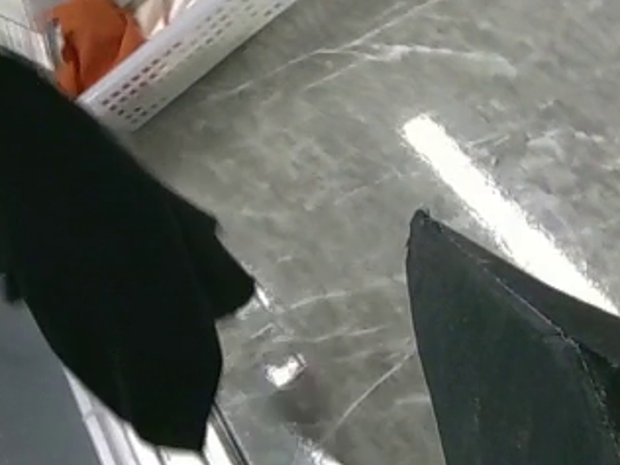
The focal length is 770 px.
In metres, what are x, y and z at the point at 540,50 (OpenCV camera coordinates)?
(0.164, -0.131, 0.562)

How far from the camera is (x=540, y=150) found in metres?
0.539

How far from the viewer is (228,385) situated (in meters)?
0.561

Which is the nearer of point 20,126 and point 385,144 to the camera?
point 20,126

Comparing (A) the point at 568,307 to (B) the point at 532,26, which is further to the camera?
(B) the point at 532,26

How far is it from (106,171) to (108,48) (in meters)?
0.396

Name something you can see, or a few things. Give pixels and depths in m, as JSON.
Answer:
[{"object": "black underwear", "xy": [99, 259], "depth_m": 0.251}]

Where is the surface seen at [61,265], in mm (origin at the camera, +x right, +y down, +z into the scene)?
(-80, 11, 245)

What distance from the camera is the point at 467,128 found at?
562 millimetres

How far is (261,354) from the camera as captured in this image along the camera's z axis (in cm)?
56.0

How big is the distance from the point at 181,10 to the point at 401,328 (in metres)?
0.297

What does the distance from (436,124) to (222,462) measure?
11.03 inches

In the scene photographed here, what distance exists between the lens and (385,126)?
585 millimetres

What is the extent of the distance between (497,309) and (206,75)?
58.8 cm

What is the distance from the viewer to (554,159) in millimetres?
533

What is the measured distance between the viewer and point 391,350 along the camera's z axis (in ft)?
1.738

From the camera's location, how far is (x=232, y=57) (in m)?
0.662

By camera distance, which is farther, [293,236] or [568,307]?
[293,236]
